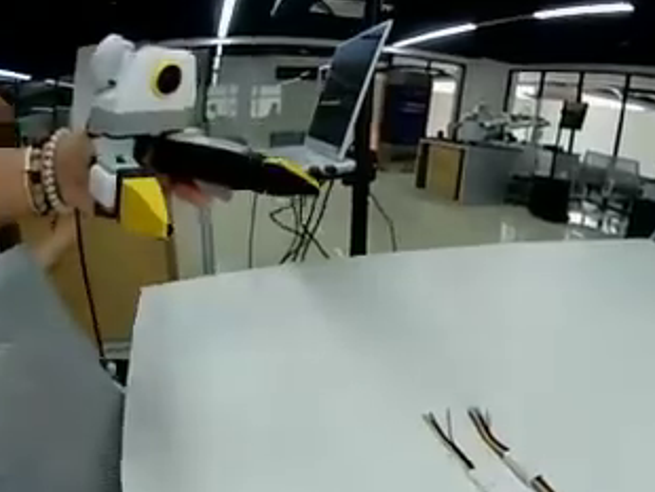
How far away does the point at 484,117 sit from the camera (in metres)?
5.343

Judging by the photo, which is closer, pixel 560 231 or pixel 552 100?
pixel 560 231

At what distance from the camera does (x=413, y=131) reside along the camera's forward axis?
5.777 m

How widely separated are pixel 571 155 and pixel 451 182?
167.9cm

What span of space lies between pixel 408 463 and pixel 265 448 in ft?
0.361

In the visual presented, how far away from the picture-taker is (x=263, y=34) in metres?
6.000

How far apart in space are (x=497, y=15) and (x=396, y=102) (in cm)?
177.6

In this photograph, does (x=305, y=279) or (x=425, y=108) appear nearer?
(x=305, y=279)

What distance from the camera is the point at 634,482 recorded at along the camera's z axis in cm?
23.4

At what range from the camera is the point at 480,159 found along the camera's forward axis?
16.276 feet

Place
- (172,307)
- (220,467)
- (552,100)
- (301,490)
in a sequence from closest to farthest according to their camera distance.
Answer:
(301,490), (220,467), (172,307), (552,100)

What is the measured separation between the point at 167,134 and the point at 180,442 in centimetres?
23.5

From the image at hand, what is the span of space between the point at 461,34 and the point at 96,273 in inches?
217.65

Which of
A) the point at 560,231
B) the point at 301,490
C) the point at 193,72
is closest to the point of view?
the point at 301,490

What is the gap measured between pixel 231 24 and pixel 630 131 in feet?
18.680

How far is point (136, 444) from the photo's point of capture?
0.316 m

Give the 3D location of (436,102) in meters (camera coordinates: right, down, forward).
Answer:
(1.338, -1.967, 5.692)

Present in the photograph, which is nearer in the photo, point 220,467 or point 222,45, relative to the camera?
point 220,467

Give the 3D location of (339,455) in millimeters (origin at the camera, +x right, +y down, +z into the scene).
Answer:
(3, 151, 304)

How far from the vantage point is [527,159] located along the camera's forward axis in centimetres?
507.5

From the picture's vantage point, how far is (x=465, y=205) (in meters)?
4.957

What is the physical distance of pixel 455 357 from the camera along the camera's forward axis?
0.432 metres

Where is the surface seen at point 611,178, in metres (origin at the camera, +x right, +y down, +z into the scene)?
(3.434, -0.994, 4.729)
